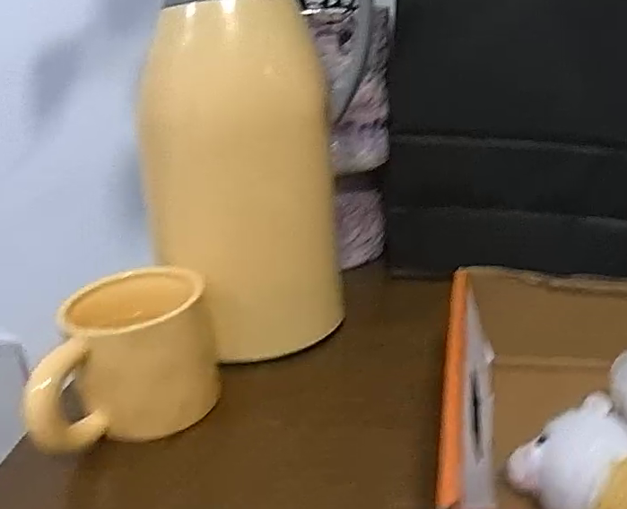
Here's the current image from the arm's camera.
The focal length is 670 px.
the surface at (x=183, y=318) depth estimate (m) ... 0.389
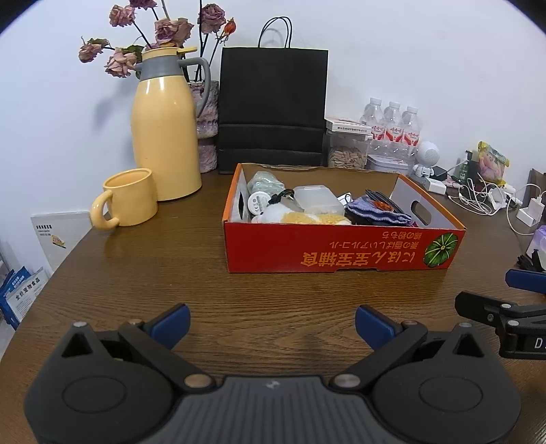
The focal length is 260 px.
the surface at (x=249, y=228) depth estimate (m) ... 0.266
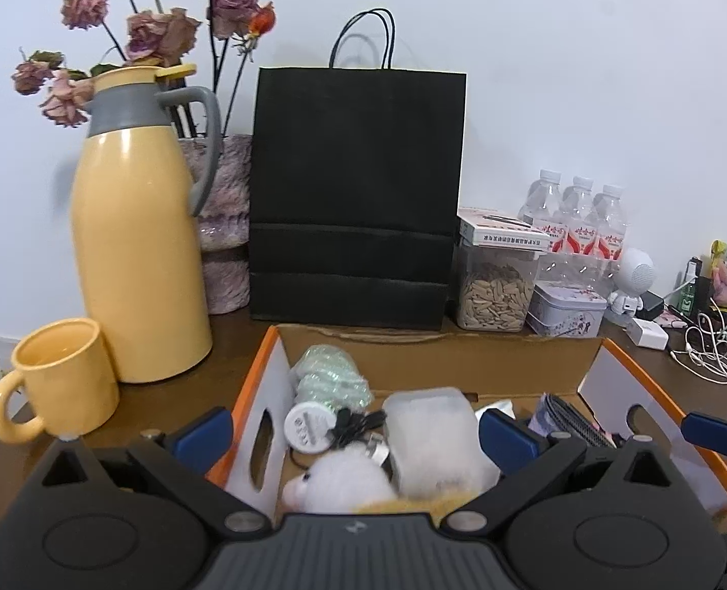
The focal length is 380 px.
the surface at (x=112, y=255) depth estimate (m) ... 0.288
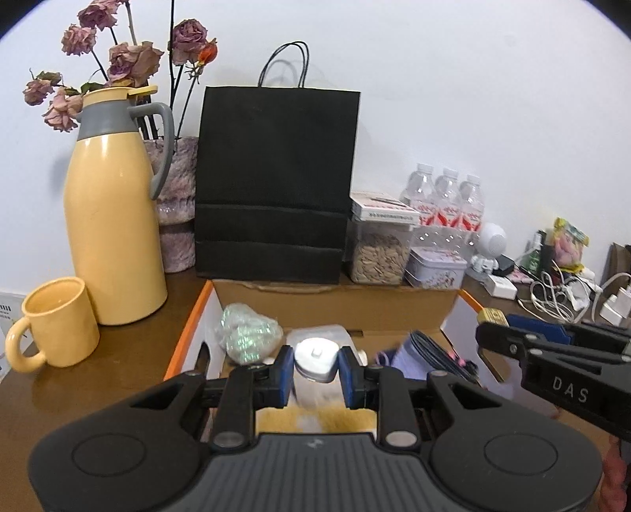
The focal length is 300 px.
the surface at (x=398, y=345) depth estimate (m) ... 0.364
